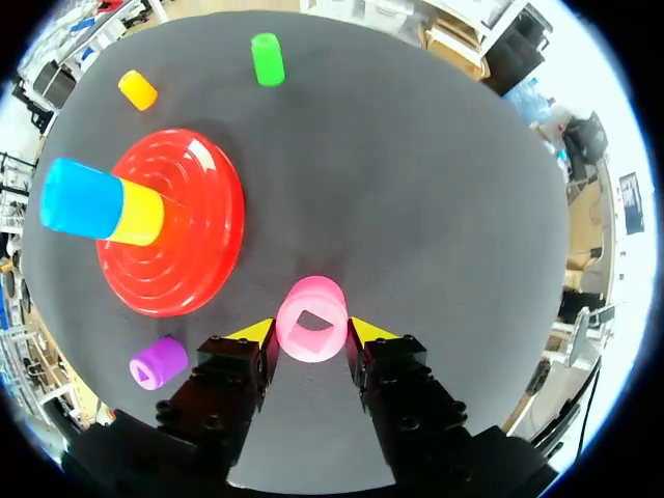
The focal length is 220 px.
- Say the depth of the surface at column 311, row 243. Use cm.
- Approx. 17.2 cm
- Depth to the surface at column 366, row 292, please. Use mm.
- Approx. 172 mm
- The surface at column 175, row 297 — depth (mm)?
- Approx. 140 mm
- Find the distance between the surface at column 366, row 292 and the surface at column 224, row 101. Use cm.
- Approx. 22.8 cm
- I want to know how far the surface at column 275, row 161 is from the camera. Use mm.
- Approx. 174 mm
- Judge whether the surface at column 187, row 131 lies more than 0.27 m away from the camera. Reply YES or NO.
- NO
